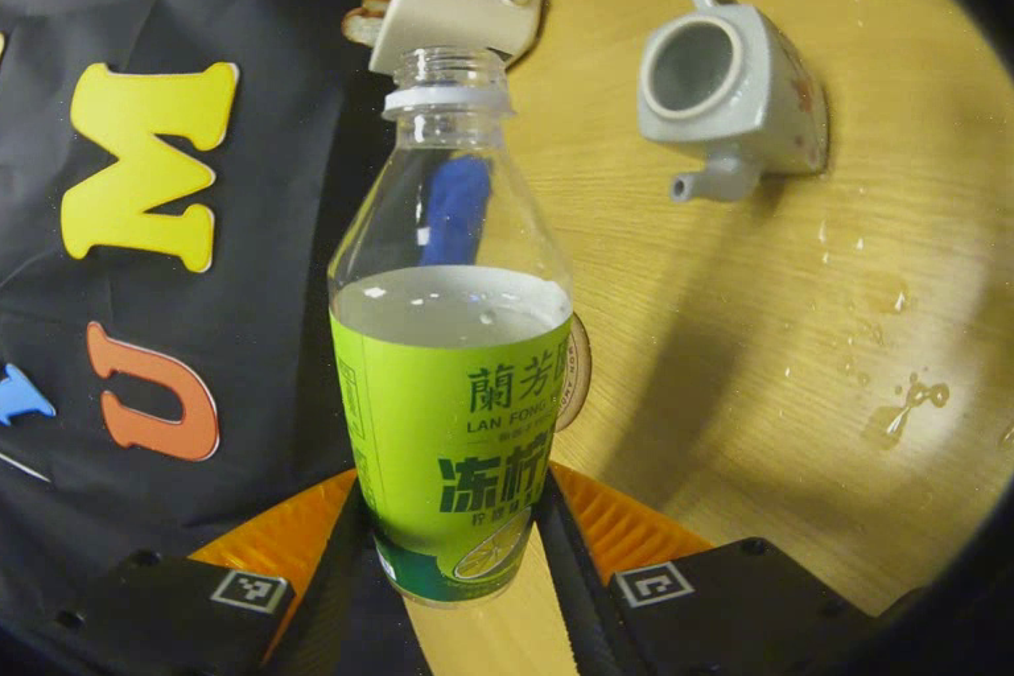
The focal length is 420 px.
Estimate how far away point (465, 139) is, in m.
0.087
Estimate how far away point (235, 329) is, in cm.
57.2
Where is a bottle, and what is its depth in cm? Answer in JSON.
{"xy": [449, 270], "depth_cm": 8.4}
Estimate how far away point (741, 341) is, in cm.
14.9
